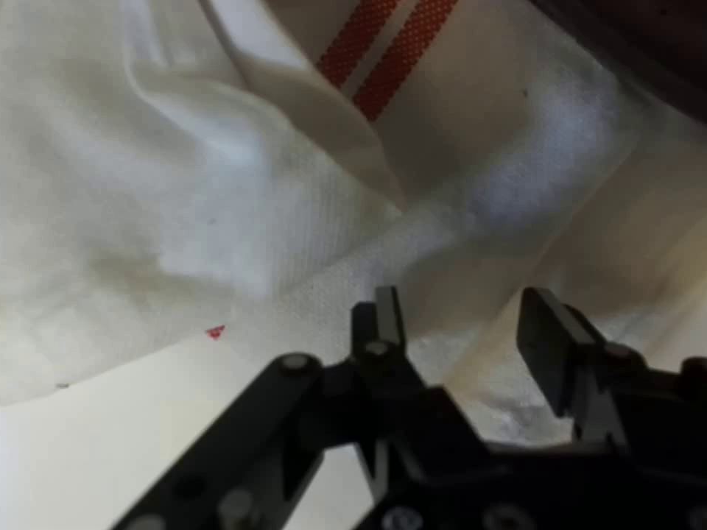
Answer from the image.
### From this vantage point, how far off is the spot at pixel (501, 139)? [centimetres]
16.2

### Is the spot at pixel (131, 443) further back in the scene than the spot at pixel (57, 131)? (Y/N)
Y

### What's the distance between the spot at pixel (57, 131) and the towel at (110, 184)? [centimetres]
2.0

